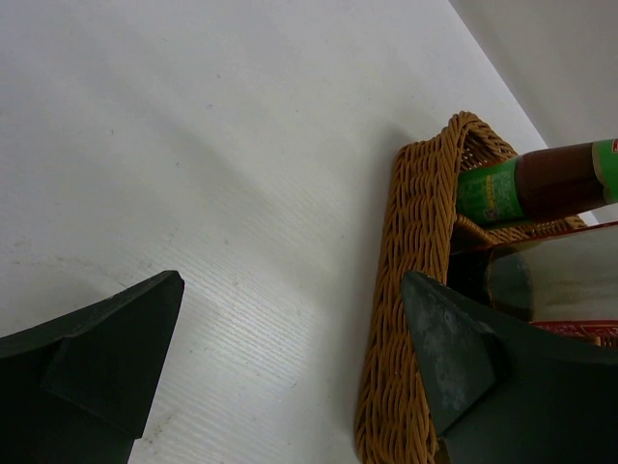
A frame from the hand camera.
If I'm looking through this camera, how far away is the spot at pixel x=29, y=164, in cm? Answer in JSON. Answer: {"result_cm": 17.6}
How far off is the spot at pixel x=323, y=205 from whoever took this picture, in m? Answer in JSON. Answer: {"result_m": 0.278}
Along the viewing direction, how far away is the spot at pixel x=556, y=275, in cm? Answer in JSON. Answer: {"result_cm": 22.1}
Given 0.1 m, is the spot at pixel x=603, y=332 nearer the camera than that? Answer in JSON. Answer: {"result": false}
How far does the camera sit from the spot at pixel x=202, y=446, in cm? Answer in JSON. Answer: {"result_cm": 19.8}
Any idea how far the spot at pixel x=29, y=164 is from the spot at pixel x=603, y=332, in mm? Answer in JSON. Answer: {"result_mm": 312}
